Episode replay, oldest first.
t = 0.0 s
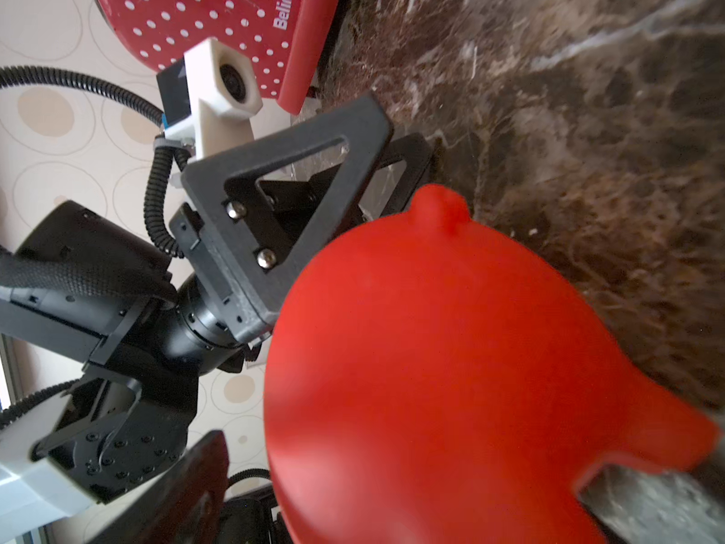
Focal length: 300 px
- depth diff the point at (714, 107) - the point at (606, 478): -2.7 cm
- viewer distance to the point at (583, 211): 10.4 cm
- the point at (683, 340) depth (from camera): 8.4 cm
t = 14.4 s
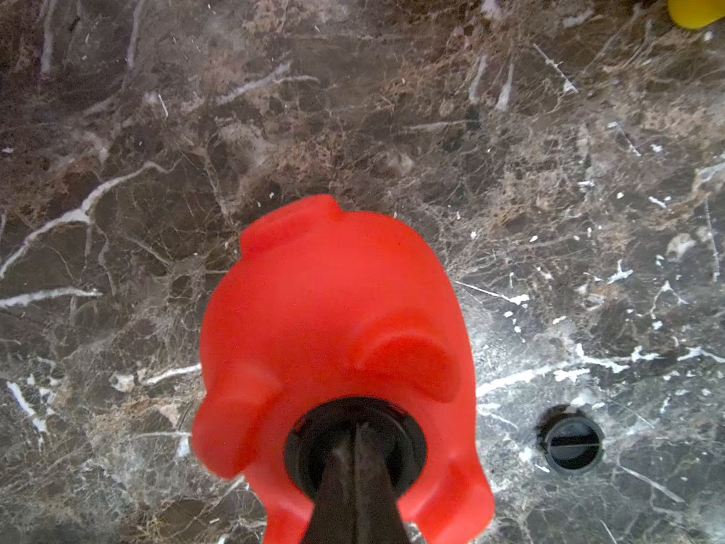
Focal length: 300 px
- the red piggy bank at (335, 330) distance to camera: 8.0 cm
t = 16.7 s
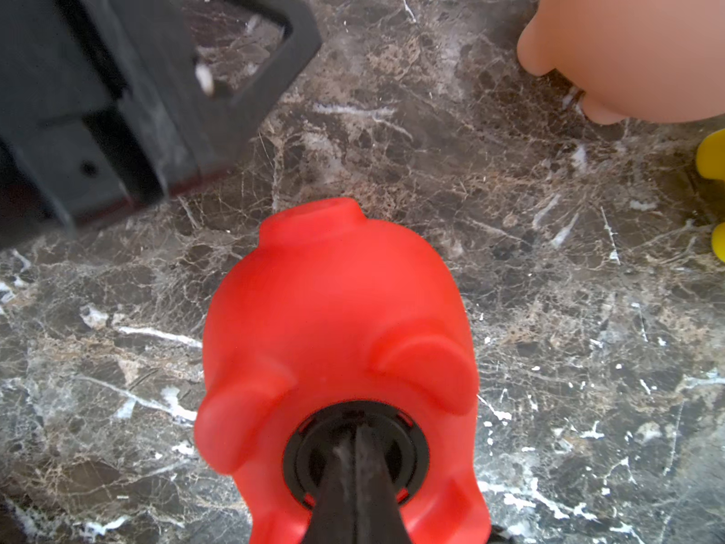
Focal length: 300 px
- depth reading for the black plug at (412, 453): 8.7 cm
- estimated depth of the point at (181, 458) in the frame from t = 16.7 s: 18.6 cm
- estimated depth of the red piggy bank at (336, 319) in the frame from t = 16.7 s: 8.1 cm
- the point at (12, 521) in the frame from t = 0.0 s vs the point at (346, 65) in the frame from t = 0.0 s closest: the point at (12, 521) in the frame from t = 0.0 s
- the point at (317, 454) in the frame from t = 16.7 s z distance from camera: 8.4 cm
